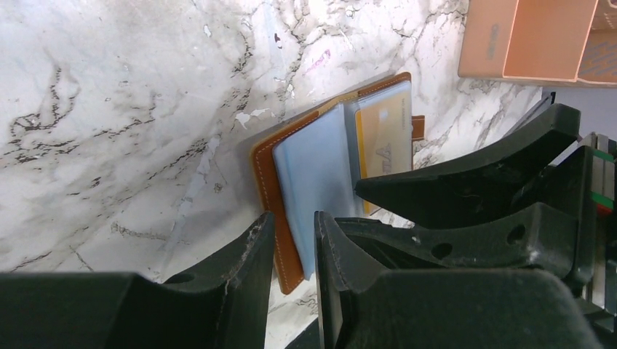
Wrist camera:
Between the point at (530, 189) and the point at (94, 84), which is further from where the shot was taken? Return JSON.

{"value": "point at (530, 189)"}

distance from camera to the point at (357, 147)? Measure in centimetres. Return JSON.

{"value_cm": 21.5}

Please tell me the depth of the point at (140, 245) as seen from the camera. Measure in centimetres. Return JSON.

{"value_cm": 14.4}

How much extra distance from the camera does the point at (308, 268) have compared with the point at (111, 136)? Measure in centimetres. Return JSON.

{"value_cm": 8.1}

